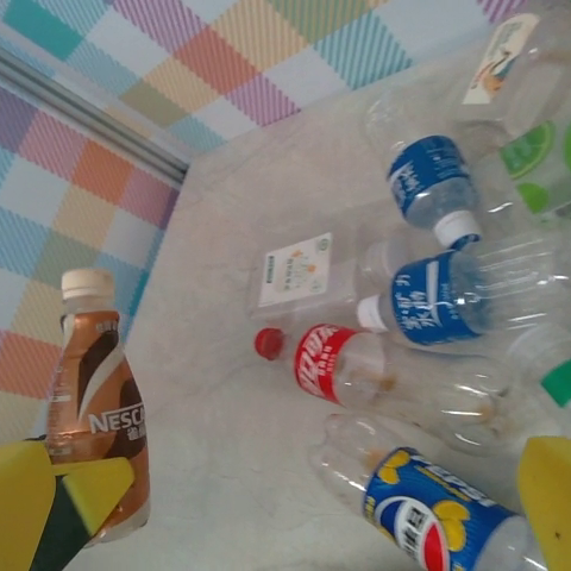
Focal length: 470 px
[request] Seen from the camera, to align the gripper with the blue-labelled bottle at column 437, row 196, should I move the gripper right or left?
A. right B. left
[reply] A.
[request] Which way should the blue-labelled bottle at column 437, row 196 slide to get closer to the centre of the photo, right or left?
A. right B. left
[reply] B.
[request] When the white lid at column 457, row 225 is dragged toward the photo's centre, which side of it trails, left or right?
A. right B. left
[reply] A.
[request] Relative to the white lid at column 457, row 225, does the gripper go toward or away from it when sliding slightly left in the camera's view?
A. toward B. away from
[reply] B.
